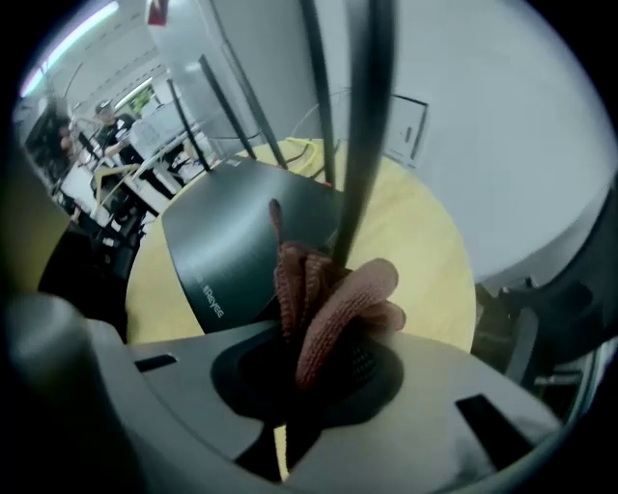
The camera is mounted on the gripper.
**Question:** I want to know how far the point at (310, 368) is from the camera.
**Answer:** 6.7 cm

**Question:** I want to know how far the point at (209, 130) is from the camera.
**Answer:** 54.7 cm

**Question:** I want to know how far the point at (326, 337) is from the camera.
**Answer:** 7.0 cm

**Question:** I want to know how far the point at (210, 157) is from the camera.
**Answer:** 187.3 cm

